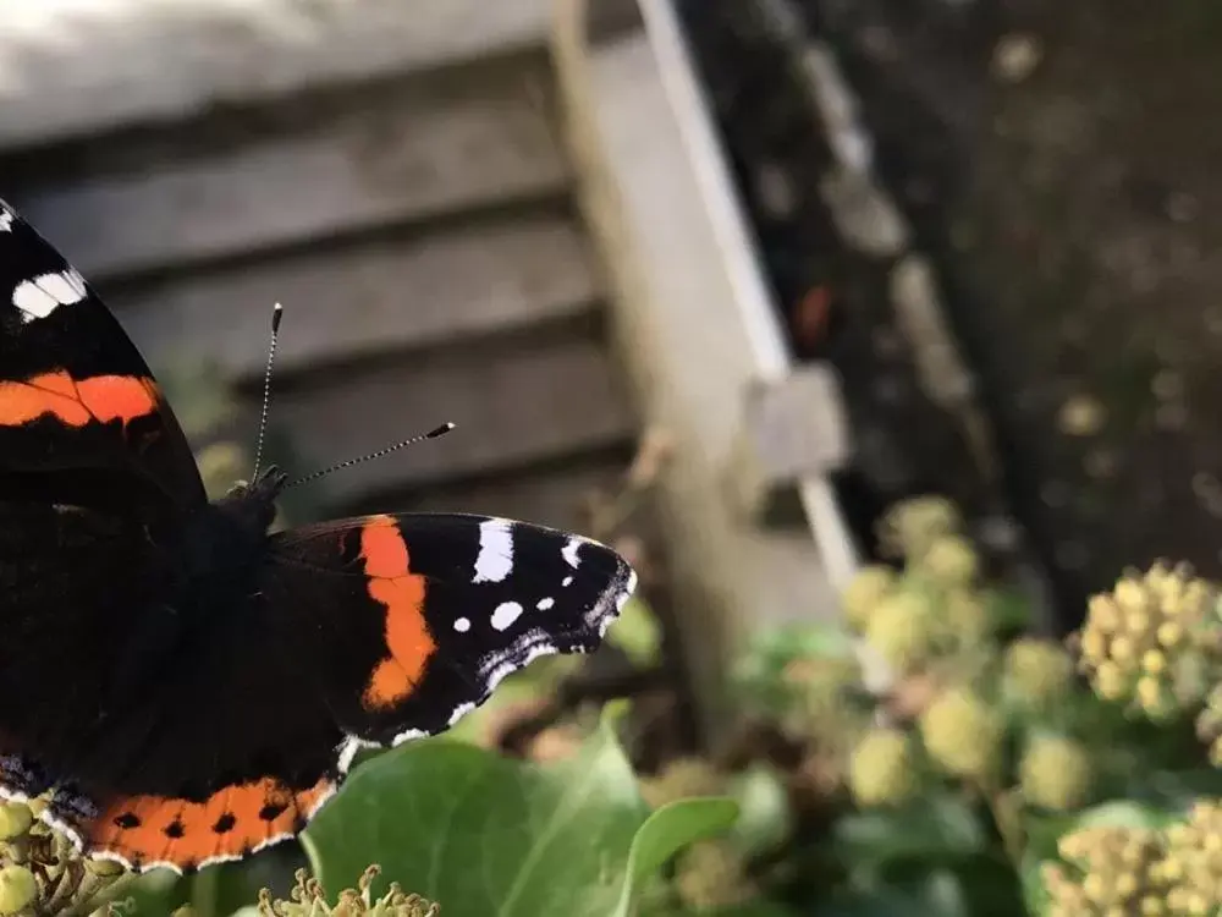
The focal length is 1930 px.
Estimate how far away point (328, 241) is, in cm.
183.0
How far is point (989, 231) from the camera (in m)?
1.95
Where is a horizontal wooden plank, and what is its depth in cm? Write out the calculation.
Location: (314, 177)
Edges: (50, 236), (549, 128)
Size in the image = sqrt((549 - 50)**2 + (236 - 128)**2) = 511 px
True size ~ 48.0 cm
Depth = focal length * true size / size in the image = 1930 * 48.0 / 511 = 181.3 cm
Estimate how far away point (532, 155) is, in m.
1.84
